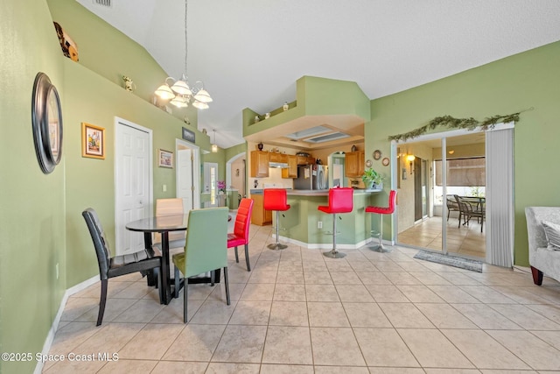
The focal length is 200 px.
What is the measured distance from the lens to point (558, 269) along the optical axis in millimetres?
2031

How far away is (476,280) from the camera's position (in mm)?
2477

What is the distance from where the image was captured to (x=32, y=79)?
1.32 meters

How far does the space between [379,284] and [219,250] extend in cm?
192

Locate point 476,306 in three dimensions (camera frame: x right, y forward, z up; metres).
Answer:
(1.91, 1.95, -1.16)

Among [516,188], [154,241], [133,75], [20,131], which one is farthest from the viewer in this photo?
[154,241]

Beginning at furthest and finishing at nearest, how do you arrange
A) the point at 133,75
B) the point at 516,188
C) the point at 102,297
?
the point at 133,75, the point at 516,188, the point at 102,297

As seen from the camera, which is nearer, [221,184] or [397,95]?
[397,95]

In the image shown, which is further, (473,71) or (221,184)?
(221,184)

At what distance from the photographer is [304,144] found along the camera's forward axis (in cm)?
687

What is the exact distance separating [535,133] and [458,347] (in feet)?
9.74

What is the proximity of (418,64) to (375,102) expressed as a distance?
106 centimetres

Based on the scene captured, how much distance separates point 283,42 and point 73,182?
3295 millimetres

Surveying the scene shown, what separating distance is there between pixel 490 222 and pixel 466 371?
2.62 m

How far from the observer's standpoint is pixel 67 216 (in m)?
2.24

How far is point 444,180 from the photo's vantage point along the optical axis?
3467mm

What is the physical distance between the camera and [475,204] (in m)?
3.64

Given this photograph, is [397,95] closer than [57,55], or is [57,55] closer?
[57,55]

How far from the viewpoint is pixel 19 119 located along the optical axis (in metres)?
1.12

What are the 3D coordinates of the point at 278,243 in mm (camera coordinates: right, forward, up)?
(-25, 3840, -1090)

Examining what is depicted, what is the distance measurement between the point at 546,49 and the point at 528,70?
245mm

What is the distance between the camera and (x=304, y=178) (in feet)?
22.2

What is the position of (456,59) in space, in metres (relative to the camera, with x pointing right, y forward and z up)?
(2.53, 2.88, 1.83)
